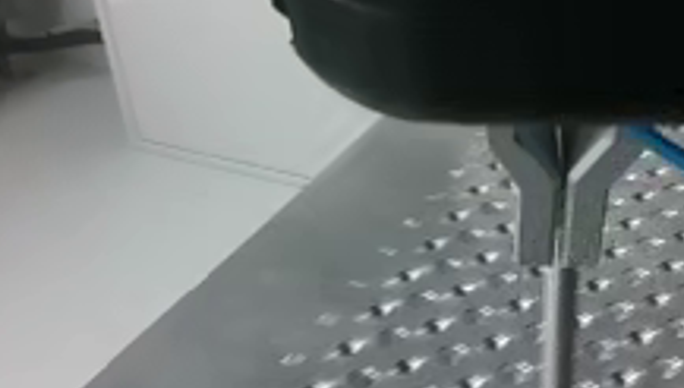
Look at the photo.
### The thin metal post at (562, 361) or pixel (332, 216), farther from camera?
pixel (332, 216)

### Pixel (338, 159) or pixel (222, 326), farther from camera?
pixel (338, 159)

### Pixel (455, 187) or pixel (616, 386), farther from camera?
pixel (455, 187)

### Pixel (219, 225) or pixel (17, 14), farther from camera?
pixel (17, 14)

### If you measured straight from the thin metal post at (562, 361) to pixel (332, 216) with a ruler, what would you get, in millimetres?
139

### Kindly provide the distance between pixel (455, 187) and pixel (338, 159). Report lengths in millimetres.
53

